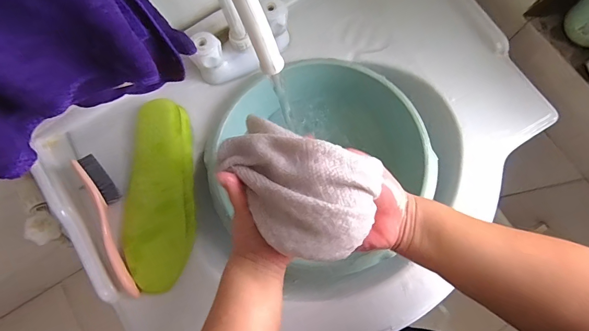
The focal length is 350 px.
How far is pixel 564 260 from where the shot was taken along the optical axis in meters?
0.278

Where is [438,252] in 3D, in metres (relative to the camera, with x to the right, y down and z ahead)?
(0.133, 0.080, 0.318)

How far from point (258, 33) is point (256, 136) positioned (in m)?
0.095

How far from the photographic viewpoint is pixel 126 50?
0.225 metres

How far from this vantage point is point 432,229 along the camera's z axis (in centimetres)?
32.1

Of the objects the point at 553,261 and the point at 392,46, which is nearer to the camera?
the point at 553,261

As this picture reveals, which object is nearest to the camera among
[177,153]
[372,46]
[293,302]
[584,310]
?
[584,310]

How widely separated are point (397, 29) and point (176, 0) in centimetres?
32.0

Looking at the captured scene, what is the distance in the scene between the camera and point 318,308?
42.7 cm

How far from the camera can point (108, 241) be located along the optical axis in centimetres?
43.8

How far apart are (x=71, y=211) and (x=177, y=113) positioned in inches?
7.51

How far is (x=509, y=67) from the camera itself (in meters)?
0.506

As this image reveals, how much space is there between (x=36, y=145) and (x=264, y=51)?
15.97 inches

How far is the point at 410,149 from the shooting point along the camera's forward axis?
51.4 centimetres

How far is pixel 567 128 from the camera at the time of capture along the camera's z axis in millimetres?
553

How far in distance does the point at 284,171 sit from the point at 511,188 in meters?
0.675

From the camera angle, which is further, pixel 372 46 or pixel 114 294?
pixel 372 46

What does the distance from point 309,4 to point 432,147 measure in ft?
0.915

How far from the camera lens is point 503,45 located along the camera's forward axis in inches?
19.81

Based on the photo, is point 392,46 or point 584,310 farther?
point 392,46

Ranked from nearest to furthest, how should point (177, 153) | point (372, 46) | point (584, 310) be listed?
point (584, 310), point (177, 153), point (372, 46)

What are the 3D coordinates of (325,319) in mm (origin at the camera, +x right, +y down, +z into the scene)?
(37, 188, 423)

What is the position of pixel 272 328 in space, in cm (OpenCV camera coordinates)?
(-2.0, 15.4, 32.7)
